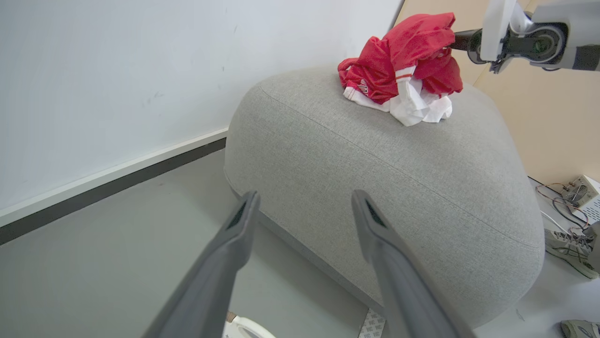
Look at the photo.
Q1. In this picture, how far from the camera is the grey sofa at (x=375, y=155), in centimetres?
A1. Around 33.5 cm

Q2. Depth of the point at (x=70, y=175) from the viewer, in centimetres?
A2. Around 43.6 cm

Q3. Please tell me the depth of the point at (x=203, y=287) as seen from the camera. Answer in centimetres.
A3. Around 6.3 cm

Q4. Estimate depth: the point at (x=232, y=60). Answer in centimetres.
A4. Around 61.1 cm

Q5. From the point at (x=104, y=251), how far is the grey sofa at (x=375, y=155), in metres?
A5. Around 0.535 m

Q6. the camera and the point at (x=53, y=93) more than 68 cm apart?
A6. No

